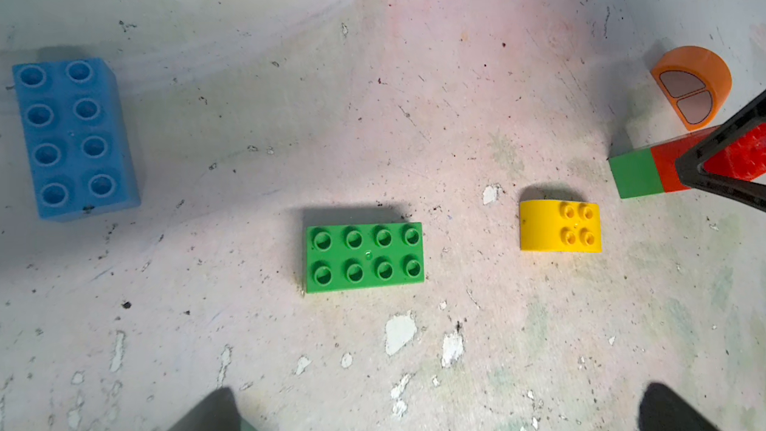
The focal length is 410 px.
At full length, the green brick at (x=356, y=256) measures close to 62 mm.
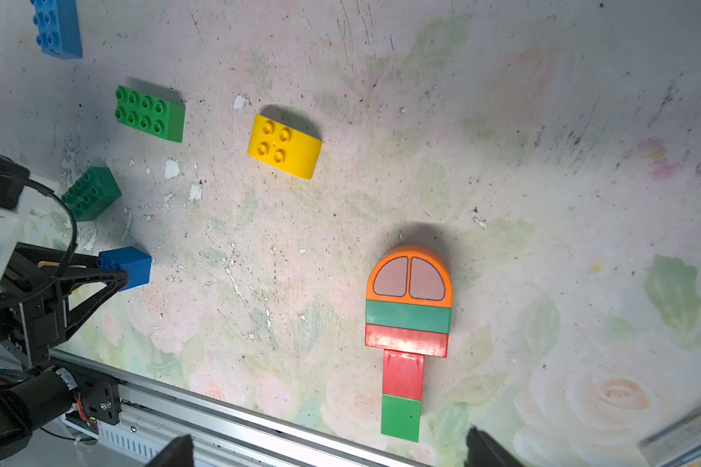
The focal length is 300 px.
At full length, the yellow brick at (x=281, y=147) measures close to 59 mm.
